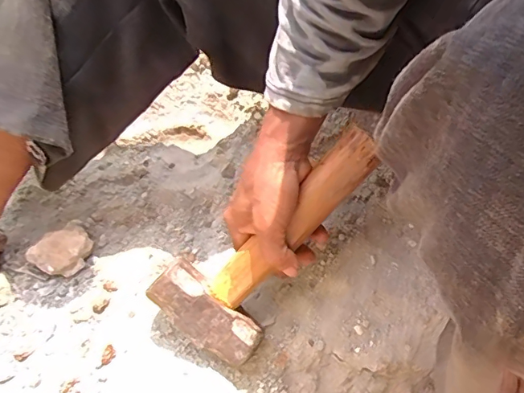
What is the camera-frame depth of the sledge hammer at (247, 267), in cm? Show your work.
Opposite edges: (182, 334), (374, 143)
Actual size across the view ≈ 24.3 cm
Size in pixels = √((374 - 182)² + (334 - 143)²) = 271 px
Focal length ≈ 460 px
Depth = focal length × actual size / size in pixels = 460 × 24.3 / 271 = 41.2 cm
